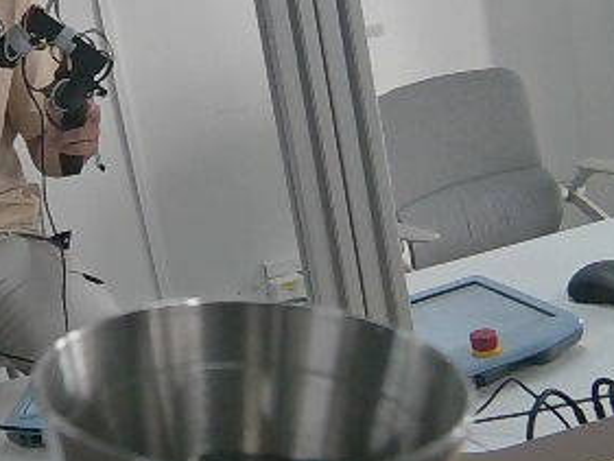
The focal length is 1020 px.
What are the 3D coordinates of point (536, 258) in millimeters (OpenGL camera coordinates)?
(308, -37, -1453)

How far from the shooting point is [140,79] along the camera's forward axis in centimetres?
255.8

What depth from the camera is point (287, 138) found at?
64.8 cm

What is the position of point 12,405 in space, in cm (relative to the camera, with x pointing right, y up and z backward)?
(-37.0, -22.2, -125.5)

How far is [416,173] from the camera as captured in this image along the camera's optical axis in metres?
2.34

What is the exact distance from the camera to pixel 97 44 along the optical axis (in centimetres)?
126.9

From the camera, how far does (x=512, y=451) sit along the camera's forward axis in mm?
753

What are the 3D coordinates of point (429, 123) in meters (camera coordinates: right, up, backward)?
(0.271, 0.242, -2.340)

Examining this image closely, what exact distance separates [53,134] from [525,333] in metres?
0.66

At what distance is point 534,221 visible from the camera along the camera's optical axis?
94.02 inches

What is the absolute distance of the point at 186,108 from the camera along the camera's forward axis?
2.61 meters

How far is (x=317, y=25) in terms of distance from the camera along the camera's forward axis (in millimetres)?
631

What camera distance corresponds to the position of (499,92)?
240.8 cm
